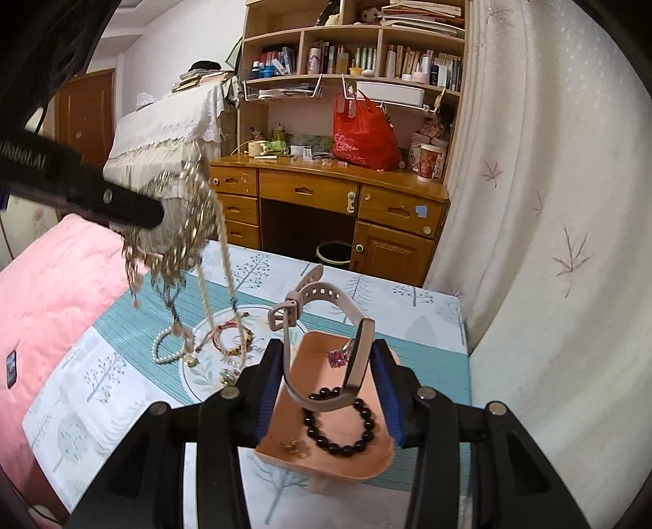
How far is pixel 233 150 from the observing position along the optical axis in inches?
51.49

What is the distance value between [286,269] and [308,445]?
344mm

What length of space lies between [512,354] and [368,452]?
207 mm

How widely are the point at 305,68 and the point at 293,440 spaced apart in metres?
1.462

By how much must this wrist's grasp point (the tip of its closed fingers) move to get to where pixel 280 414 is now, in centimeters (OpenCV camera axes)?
(-5.5, 12.0, 12.9)

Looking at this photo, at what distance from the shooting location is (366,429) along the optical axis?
0.253 metres

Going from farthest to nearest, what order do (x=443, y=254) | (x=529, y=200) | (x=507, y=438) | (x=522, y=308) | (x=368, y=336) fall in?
(x=443, y=254)
(x=529, y=200)
(x=522, y=308)
(x=368, y=336)
(x=507, y=438)

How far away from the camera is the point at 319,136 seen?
53.68 inches

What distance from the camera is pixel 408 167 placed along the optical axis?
3.870ft

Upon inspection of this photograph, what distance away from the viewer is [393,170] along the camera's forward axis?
43.54 inches

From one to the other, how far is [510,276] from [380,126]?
869mm

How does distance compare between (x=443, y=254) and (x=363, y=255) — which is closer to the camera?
(x=443, y=254)

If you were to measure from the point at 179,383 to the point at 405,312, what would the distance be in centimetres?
38.3

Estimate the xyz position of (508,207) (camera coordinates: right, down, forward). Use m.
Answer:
(0.327, -0.132, 0.349)

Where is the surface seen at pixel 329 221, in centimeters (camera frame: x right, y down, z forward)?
(1.7, -34.3, 143.8)

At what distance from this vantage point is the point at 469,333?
46.1cm

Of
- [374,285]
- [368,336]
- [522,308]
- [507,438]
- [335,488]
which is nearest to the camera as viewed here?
[507,438]

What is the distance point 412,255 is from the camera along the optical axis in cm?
100.2

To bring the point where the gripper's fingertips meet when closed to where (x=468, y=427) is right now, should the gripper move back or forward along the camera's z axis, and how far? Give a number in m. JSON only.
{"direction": "back", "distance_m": 0.068}

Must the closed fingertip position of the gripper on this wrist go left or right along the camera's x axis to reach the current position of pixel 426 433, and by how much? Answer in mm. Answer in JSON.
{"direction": "right", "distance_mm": 28}

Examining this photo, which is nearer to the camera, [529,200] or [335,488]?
[335,488]

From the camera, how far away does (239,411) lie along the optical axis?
2.76 inches

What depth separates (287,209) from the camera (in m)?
1.373

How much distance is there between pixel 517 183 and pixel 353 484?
50.5 centimetres

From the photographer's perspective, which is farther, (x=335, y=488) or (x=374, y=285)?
(x=374, y=285)

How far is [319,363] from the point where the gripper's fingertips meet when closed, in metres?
0.216

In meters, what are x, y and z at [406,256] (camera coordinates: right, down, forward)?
(0.337, -0.102, 1.015)
